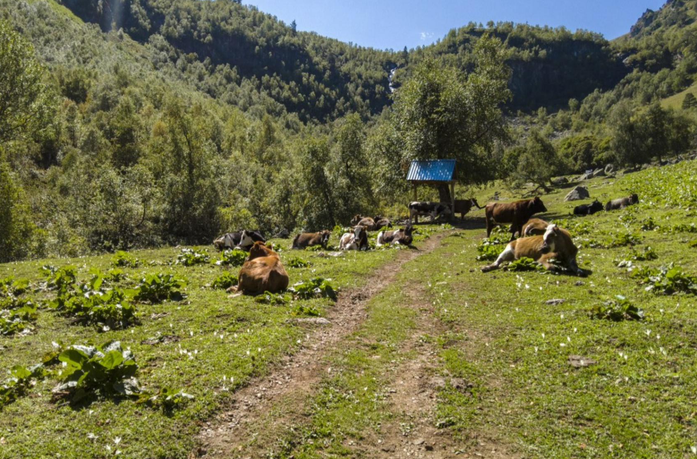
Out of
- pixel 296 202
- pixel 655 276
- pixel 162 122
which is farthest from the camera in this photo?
pixel 162 122

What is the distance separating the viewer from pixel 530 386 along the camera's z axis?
23.2 ft

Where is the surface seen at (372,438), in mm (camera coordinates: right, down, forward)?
(343, 3075, 5945)

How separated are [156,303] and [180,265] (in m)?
6.25

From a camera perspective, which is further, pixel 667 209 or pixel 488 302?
pixel 667 209

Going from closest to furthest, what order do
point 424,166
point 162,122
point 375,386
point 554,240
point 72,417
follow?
point 72,417, point 375,386, point 554,240, point 424,166, point 162,122

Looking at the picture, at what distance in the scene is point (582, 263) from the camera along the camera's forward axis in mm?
14611

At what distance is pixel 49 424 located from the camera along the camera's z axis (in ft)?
17.6

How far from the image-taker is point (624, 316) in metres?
8.89

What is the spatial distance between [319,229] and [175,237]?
15191 millimetres

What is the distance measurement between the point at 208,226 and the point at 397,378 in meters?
32.1

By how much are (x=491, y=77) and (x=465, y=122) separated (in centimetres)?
625

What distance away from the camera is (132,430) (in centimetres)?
537

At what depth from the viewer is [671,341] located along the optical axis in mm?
7600

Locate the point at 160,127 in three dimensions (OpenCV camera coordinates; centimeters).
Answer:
(-3281, -1783, 6836)

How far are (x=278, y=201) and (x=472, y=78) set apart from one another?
2542 cm

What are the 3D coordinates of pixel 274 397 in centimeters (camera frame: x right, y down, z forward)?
(-128, 285, 678)

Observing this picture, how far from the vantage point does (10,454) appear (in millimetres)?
4746

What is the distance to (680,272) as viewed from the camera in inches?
405

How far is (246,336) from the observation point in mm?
8768

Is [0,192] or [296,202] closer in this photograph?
[0,192]

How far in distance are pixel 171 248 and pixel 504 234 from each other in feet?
62.1

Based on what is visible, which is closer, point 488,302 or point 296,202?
point 488,302
